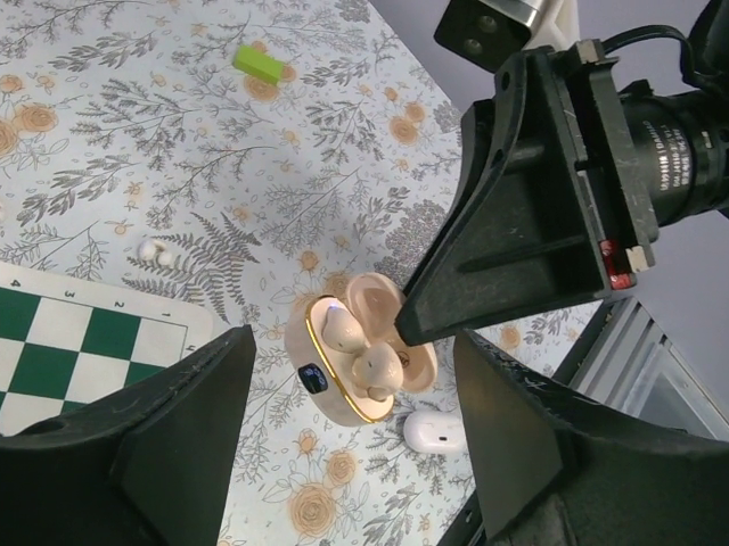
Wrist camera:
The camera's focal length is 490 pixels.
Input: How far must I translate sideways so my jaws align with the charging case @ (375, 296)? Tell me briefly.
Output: Just about 0.009 m to the right.
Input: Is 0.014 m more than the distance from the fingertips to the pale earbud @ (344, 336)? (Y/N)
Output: N.
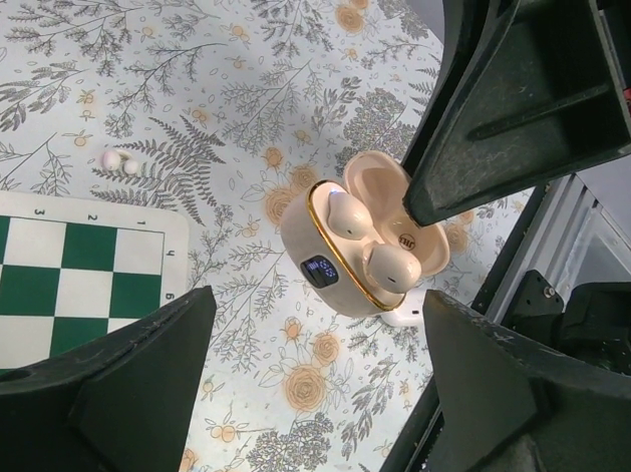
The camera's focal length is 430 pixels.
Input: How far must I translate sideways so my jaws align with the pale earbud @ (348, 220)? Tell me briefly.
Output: Just about 0.011 m to the right.
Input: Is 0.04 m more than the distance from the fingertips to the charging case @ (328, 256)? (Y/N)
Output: Y.
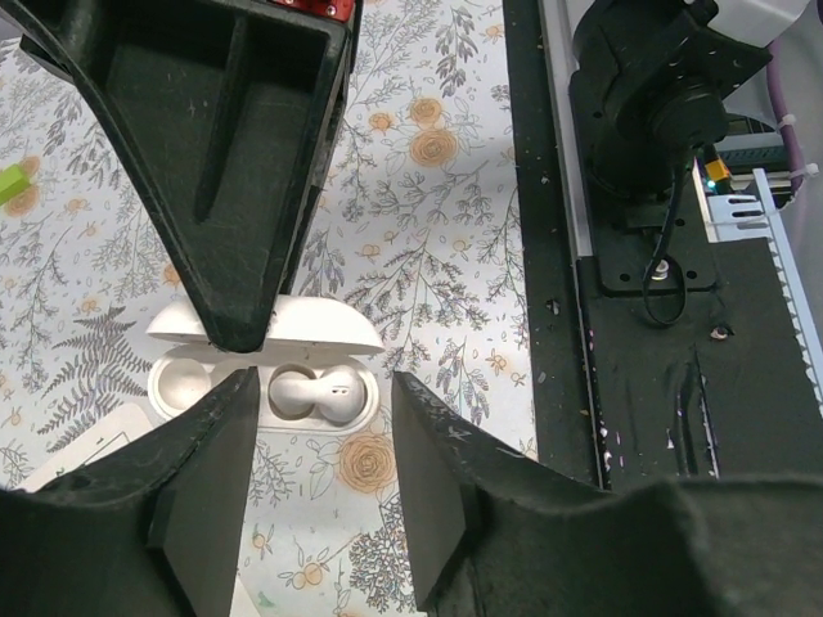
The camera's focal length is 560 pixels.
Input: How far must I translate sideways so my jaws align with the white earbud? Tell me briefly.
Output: Just about 0.003 m to the right.
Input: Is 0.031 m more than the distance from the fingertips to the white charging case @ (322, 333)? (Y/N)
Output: Y.
